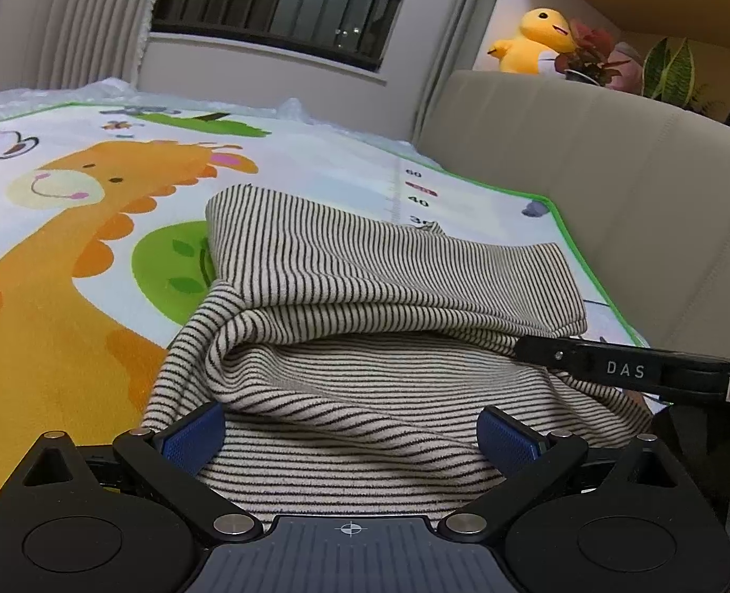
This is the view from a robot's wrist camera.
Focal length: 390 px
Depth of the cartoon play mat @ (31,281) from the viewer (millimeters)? 160 mm
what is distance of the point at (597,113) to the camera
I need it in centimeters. 55.9 cm
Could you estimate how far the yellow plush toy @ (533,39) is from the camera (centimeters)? 97.5 cm
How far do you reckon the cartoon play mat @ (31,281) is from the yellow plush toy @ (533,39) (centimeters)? 135.7 cm
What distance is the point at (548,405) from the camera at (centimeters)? 17.8 cm
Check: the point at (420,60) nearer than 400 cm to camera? yes
